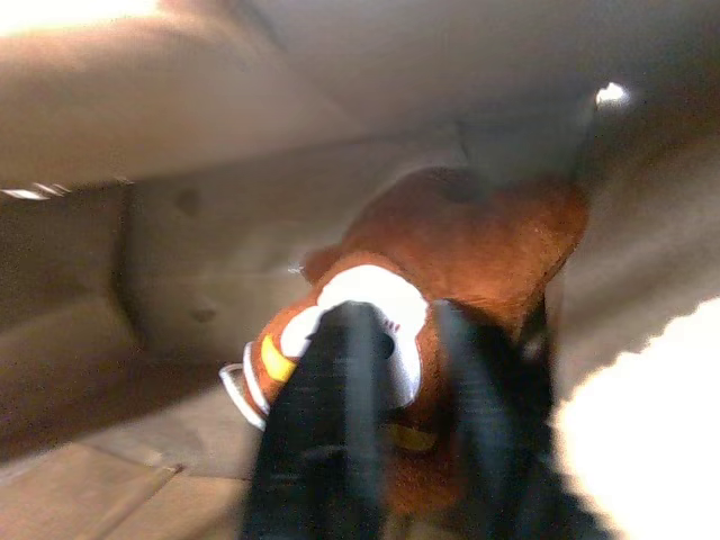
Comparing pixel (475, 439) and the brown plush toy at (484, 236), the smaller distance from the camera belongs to pixel (475, 439).
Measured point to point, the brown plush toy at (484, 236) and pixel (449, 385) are five centimetres apart.
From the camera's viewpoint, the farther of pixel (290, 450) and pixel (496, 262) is pixel (496, 262).
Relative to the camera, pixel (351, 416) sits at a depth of seven centimetres.
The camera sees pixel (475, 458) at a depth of six centimetres.
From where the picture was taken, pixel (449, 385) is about eight centimetres away.
